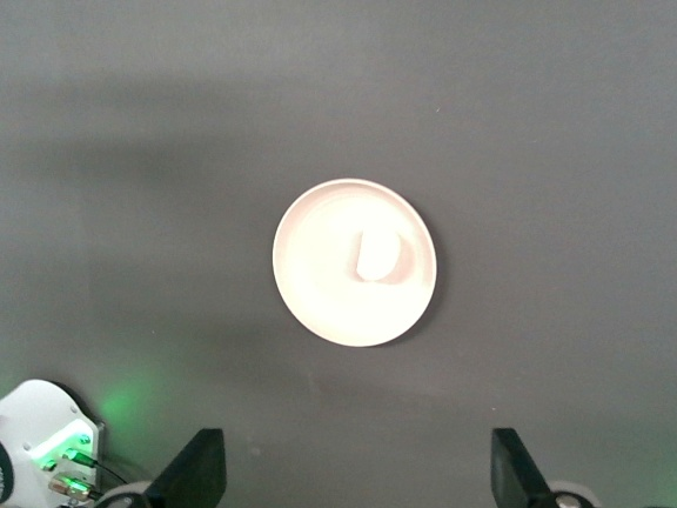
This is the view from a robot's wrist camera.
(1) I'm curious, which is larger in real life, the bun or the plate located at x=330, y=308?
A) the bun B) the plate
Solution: B) the plate
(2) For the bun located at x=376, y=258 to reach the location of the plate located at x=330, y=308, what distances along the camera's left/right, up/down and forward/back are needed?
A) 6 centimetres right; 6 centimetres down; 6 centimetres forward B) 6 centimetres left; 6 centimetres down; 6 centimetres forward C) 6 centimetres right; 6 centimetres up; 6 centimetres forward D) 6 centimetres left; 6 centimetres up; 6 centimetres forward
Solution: B) 6 centimetres left; 6 centimetres down; 6 centimetres forward
